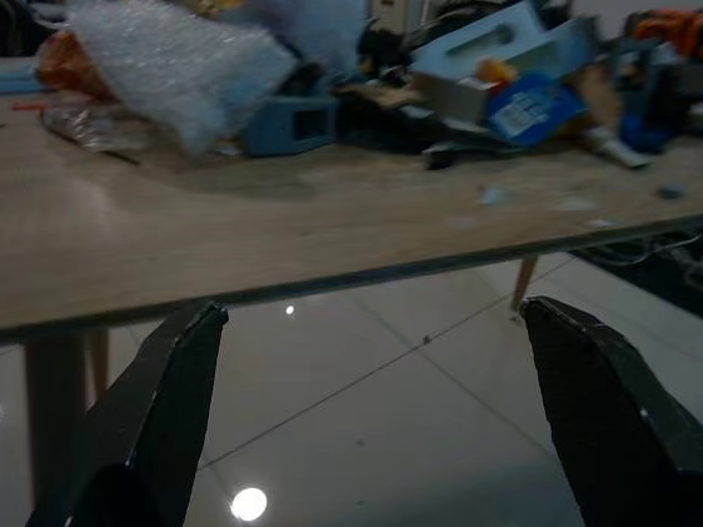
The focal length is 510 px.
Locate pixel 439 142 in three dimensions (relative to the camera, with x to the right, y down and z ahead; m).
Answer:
(0.092, -0.126, 0.527)

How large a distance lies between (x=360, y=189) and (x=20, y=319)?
283 millimetres

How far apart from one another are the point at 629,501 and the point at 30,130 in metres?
0.668

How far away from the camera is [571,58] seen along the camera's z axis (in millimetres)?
593

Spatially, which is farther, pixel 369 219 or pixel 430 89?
pixel 430 89

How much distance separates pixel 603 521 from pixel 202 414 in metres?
0.068

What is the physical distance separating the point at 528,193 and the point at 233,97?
283 mm

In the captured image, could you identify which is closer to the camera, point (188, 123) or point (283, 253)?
point (283, 253)

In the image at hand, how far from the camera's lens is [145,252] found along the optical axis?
0.360m

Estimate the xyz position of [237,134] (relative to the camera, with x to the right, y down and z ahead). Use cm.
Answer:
(-10.8, -12.3, 48.1)

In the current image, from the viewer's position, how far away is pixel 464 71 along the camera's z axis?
612 millimetres

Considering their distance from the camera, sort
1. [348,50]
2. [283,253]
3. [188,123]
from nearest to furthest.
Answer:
[283,253]
[188,123]
[348,50]

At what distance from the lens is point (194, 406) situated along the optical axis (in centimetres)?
8.9

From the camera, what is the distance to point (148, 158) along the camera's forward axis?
0.506m

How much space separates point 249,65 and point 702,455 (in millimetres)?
454

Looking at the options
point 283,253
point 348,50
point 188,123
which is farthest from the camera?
point 348,50

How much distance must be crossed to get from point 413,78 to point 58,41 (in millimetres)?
405

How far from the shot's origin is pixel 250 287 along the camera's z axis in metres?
0.332

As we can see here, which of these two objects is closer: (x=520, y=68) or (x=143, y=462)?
(x=143, y=462)

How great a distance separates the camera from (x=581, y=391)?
0.088 meters

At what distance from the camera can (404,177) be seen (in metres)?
0.493

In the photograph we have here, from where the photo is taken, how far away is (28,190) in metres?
0.439

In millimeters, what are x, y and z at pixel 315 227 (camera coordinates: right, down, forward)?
(-27, -29, 403)
